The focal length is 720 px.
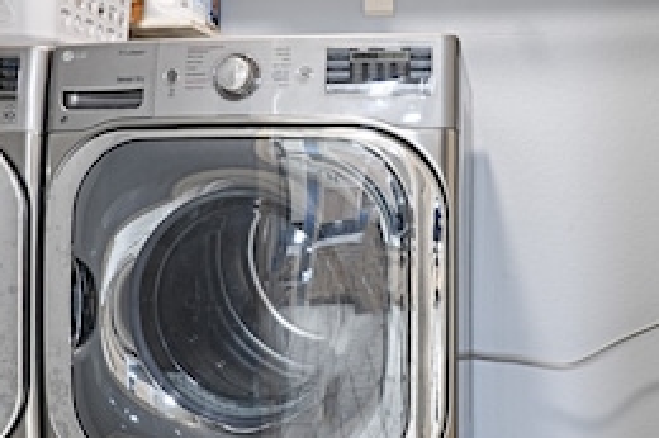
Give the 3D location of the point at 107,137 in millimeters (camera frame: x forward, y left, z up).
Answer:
(1168, 356, 135)

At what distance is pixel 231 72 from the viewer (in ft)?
3.70

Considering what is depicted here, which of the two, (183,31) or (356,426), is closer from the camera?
(356,426)

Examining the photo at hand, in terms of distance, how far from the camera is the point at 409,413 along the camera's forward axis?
43.5 inches

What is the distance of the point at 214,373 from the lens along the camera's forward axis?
3.92 ft

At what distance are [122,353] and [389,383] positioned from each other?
17.0 inches

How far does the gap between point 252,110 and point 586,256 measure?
1.01 meters

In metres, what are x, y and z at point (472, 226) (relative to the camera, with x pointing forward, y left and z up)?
(1.78, -0.36, -0.01)

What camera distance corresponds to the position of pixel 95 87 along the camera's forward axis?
118 centimetres

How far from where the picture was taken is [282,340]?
1171 mm

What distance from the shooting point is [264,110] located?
112 centimetres

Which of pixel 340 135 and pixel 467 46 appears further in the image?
pixel 467 46

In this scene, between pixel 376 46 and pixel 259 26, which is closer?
pixel 376 46

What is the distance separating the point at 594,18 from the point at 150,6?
3.49 ft

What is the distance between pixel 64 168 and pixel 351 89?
482 millimetres

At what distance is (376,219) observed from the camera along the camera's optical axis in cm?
110

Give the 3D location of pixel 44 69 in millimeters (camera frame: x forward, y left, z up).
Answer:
(1209, 475, 255)

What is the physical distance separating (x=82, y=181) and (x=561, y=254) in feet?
3.75

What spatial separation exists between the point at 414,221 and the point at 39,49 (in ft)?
2.28

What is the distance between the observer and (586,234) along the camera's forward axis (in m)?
1.74

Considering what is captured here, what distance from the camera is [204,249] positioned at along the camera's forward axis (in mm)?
1194
